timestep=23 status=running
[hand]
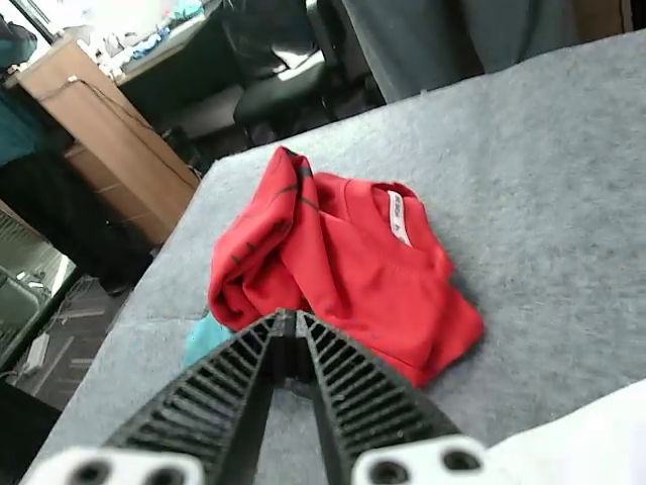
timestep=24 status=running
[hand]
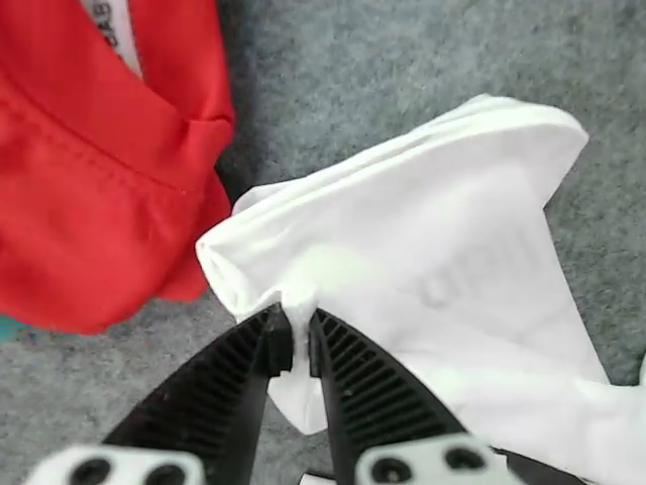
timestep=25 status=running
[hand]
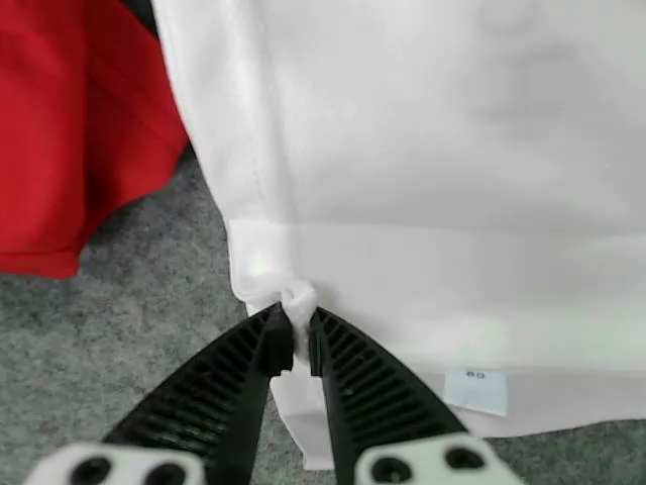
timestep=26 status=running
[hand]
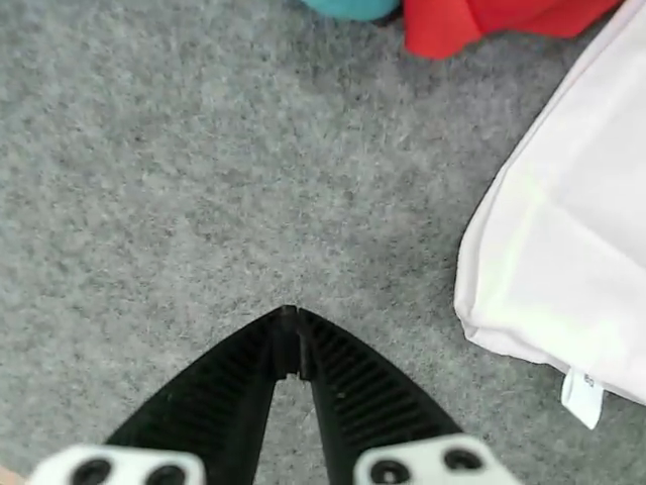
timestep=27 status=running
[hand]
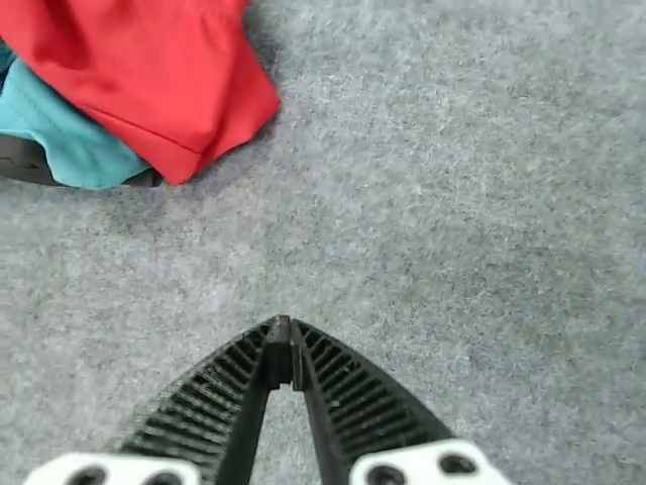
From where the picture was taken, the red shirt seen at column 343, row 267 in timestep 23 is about 30.6 cm away.
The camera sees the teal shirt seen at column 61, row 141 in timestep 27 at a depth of 17.4 cm.
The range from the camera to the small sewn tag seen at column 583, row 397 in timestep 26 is 15.5 cm.
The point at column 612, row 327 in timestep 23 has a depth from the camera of 25.2 cm.
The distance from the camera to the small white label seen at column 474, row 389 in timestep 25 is 13.6 cm.
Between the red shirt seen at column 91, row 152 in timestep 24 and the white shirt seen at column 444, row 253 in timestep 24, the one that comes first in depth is the red shirt.
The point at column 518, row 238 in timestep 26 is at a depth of 14.3 cm.
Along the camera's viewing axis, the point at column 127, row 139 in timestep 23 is 193.5 cm out.
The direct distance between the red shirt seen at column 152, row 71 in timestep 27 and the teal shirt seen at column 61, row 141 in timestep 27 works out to 4.4 cm.
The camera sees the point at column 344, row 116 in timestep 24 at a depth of 14.7 cm.
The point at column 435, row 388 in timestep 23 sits 27.9 cm from the camera.
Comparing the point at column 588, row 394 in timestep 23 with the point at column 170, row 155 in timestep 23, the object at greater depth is the point at column 170, row 155 in timestep 23.
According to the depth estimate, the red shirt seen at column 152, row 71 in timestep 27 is 17.7 cm from the camera.
